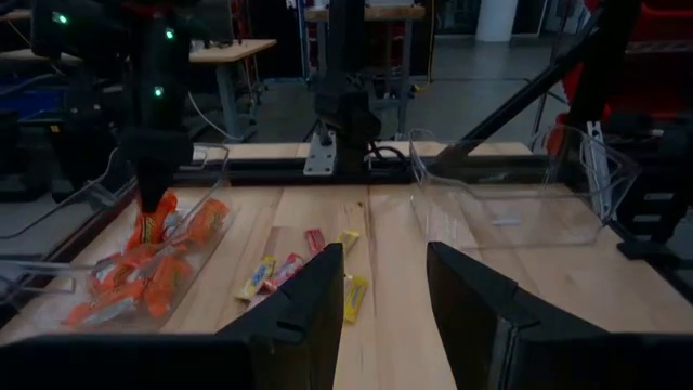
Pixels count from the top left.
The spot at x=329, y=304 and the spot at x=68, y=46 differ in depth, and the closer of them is the spot at x=329, y=304.
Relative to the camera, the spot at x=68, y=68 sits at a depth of 8 ft.
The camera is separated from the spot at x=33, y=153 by 7 ft.
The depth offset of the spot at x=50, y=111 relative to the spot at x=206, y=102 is -3 ft.
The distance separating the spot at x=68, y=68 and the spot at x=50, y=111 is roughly 2 ft.
